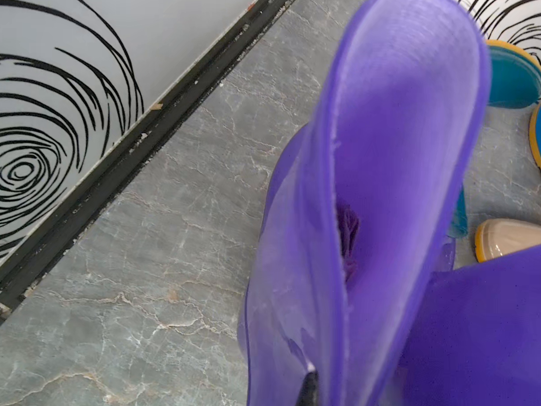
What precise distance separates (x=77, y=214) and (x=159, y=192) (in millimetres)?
95

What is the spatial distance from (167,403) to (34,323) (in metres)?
0.14

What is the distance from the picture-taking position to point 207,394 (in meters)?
0.30

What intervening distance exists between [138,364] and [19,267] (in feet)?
0.55

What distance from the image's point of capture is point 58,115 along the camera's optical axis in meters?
0.34

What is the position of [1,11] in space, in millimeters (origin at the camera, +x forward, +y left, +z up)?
(255, 183, 126)

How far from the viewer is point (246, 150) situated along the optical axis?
38.0cm

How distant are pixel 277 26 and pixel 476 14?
0.34 m

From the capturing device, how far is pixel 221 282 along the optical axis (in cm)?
33.0

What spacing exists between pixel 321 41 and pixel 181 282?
14.34 inches

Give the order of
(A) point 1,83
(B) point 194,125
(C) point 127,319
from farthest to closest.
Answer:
1. (B) point 194,125
2. (C) point 127,319
3. (A) point 1,83

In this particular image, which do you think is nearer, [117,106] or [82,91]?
[82,91]

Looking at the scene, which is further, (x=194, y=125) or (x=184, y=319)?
(x=194, y=125)

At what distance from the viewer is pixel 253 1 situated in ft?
1.67

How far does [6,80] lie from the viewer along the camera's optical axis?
0.28m

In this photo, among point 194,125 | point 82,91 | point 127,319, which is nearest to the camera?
point 127,319

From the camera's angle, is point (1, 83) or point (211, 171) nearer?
point (1, 83)

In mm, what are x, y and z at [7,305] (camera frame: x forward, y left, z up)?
(328, 239, -91)

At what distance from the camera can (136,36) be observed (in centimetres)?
35.9

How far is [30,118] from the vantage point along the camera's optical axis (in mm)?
314

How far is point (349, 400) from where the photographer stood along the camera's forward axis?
0.07m

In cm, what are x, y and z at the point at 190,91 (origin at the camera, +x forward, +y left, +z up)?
(43.3, 10.1, 13.9)

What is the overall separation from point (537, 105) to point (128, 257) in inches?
24.90
